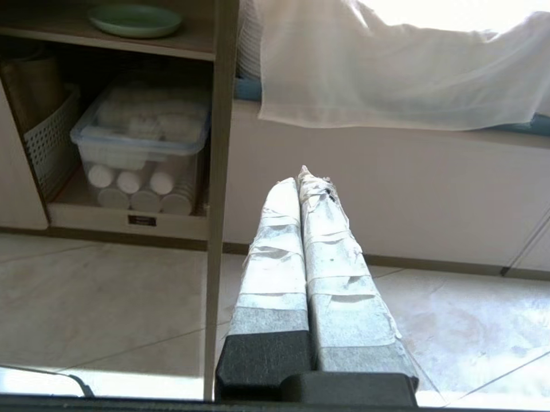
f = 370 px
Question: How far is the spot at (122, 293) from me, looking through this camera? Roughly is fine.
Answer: 0.87 meters

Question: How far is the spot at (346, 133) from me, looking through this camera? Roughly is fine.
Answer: 0.78 meters

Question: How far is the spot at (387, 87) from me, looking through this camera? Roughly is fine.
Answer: 0.77 meters

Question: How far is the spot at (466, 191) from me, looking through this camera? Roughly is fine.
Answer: 0.88 meters

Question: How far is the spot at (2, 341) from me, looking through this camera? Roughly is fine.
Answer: 0.75 meters

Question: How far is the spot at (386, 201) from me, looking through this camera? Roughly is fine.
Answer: 0.89 meters

